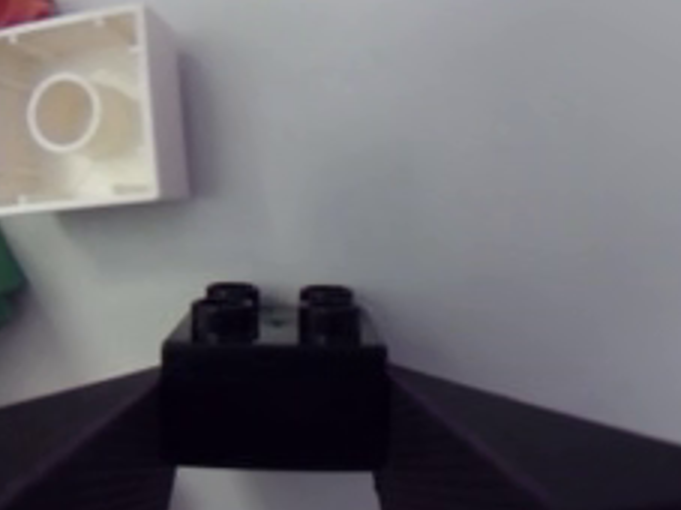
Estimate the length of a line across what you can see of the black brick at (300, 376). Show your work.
Physical size ≈ 3.3 cm
Endpoints: (160, 376), (388, 376)
Apparent size = 388 - 160 = 228 px
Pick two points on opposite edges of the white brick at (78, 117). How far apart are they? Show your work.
Physical size ≈ 3.2 cm
Endpoints: (67, 16), (88, 207)
Apparent size = √((88 - 67)² + (207 - 16)²) = 192 px
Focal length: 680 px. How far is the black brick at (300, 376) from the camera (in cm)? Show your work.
Depth = focal length × physical size / apparent size = 680 × 3.3 / 228 = 9.8 cm
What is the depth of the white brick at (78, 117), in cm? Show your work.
Depth = focal length × physical size / apparent size = 680 × 3.2 / 192 = 11.3 cm
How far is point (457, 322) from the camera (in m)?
0.12
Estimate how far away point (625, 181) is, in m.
0.12
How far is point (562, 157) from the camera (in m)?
0.12
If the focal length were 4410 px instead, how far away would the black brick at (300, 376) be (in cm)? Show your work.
Depth = focal length × physical size / apparent size = 4410 × 3.3 / 228 = 63.8 cm
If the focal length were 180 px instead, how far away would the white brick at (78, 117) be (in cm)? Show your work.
Depth = focal length × physical size / apparent size = 180 × 3.2 / 192 = 3.0 cm
